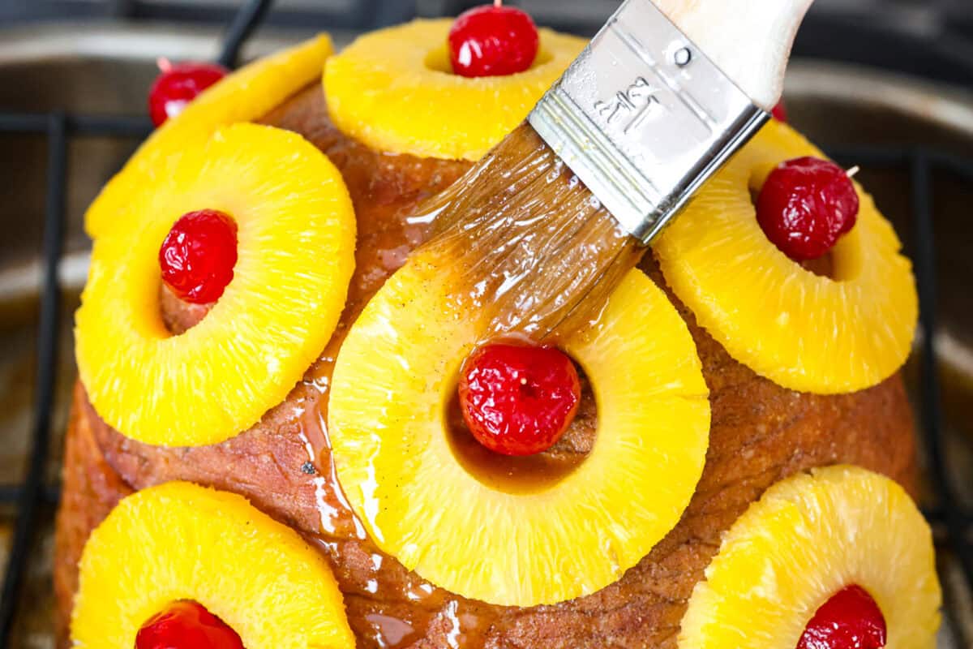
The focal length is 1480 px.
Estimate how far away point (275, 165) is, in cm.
34.0
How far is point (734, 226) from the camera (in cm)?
33.5
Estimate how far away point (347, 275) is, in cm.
33.0
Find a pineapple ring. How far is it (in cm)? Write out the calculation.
Position in the image: (495, 517)
Endpoints: (329, 427), (702, 462)
Apparent size = √((702 − 329)² + (462 − 427)²) = 375 px
Actual size ≈ 8.0 cm
Distance = focal length × actual size ÷ apparent size = 1480 × 8.0 ÷ 375 = 31.6 cm
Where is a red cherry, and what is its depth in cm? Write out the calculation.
Position in the image: (519, 397)
Endpoints: (459, 398), (580, 395)
Apparent size = √((580 − 459)² + (398 − 395)²) = 121 px
Actual size ≈ 2.5 cm
Distance = focal length × actual size ÷ apparent size = 1480 × 2.5 ÷ 121 = 30.6 cm
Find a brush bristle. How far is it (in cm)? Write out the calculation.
Position in the image: (529, 242)
Endpoints: (466, 174), (597, 318)
Apparent size = √((597 − 466)² + (318 − 174)²) = 195 px
Actual size ≈ 4.2 cm
Distance = focal length × actual size ÷ apparent size = 1480 × 4.2 ÷ 195 = 31.9 cm
